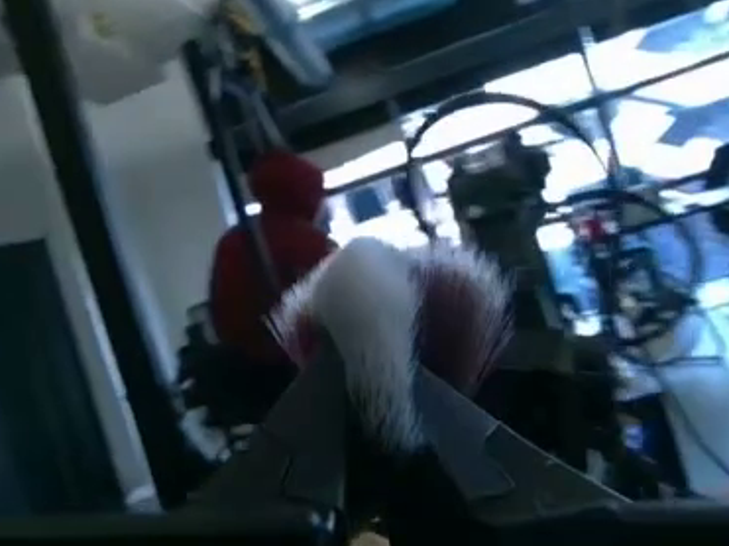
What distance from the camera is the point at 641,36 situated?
4.210m

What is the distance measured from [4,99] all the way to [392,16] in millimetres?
2369

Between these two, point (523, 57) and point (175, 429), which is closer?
point (175, 429)

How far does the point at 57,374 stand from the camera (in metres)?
3.289

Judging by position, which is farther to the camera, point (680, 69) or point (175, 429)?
point (680, 69)

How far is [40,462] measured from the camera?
9.903 feet

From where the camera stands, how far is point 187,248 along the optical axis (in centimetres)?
393.9

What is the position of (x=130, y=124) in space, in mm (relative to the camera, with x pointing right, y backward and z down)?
(-1508, -4001, -956)

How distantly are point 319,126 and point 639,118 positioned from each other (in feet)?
6.771

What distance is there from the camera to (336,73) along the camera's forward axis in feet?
14.207

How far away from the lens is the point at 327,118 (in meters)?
4.358

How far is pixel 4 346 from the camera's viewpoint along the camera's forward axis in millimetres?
3105

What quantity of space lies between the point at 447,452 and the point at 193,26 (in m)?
4.162

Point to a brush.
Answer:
(395,346)

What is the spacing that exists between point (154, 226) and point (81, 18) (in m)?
1.272

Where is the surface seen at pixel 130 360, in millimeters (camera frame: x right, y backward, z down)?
(-212, -564, 79)

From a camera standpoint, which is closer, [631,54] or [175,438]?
[175,438]

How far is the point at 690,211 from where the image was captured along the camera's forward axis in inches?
163.29
